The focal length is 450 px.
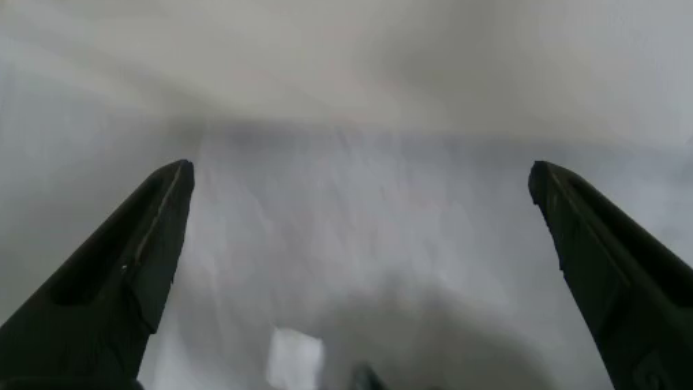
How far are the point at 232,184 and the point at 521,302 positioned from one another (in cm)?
57.4

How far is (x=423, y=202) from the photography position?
70.1 centimetres

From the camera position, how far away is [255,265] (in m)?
0.85

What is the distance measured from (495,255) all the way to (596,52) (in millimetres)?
395

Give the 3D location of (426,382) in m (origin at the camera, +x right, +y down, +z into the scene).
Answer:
(0.118, 0.279, 0.670)

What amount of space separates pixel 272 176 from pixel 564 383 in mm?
575

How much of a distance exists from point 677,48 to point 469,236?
1.369 feet

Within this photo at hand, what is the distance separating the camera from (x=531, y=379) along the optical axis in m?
0.60

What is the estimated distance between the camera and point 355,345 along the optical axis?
0.73 meters

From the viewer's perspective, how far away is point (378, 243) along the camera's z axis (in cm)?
73.5

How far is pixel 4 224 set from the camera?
646 millimetres

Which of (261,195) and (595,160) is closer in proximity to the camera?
(595,160)

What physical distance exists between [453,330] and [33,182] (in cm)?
68.0

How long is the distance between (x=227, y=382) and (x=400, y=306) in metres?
0.40

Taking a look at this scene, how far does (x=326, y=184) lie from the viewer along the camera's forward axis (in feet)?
2.60

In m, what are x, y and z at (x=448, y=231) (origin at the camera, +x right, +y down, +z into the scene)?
(0.153, 0.054, 0.679)

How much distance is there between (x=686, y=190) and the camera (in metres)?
0.55

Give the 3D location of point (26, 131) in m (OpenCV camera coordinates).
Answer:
(-0.483, -0.096, 0.646)

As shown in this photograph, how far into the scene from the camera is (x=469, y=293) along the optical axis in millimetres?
656

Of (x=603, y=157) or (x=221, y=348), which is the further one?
(x=221, y=348)
